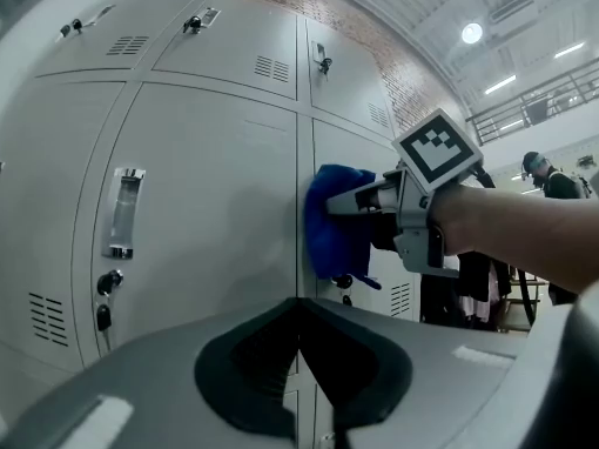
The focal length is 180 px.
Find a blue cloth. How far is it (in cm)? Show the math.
Position in the image: (337, 240)
Edge pixels: (306, 229), (371, 225)
Size in the image = √((371 - 306)² + (229 - 225)²) = 65 px
Real size ≈ 8.9 cm
Distance = focal length · real size / size in the image = 180 · 8.9 / 65 = 24.6 cm
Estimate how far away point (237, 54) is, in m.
0.262
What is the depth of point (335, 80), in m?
0.365
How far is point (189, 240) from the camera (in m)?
0.187
